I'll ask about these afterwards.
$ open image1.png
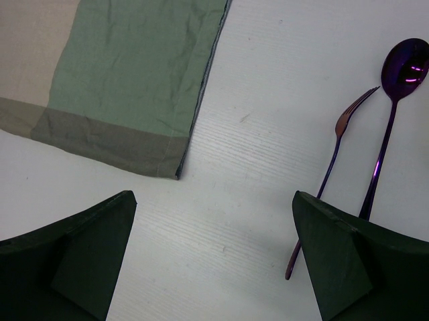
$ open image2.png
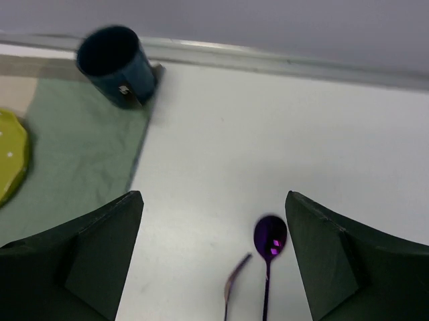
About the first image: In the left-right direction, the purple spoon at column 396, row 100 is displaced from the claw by 18.1 centimeters right.
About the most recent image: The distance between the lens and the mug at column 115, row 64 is 39.5 centimeters.
